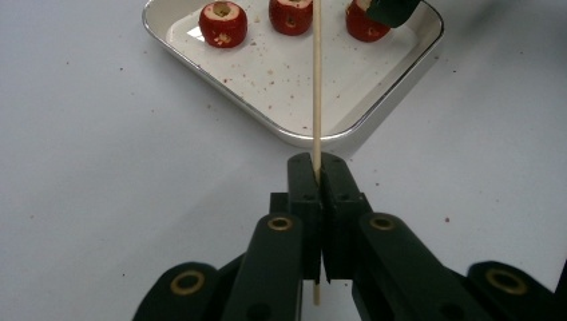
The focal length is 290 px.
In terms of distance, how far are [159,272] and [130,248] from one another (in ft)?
0.057

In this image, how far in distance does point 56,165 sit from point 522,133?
0.253m

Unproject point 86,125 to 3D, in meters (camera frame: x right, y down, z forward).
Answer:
(-0.105, -0.019, 0.153)

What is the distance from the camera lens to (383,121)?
0.549 ft

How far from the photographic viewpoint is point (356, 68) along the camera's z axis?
183mm

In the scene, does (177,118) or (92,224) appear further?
(177,118)

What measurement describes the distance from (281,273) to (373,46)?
18.3 centimetres

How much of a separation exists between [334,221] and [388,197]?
0.082 meters

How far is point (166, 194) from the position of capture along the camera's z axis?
0.137 metres

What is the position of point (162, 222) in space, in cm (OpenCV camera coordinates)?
(-5.4, 2.8, 13.0)

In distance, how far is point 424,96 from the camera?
0.179 m

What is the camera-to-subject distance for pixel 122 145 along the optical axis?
0.486 feet

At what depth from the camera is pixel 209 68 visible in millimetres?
174

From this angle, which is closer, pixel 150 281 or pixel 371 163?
pixel 150 281

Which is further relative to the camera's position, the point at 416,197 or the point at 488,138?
the point at 488,138

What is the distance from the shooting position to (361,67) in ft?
0.603

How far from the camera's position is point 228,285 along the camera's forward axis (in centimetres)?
6.0

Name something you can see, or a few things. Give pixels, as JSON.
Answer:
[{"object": "thin wooden skewer", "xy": [317, 74]}]
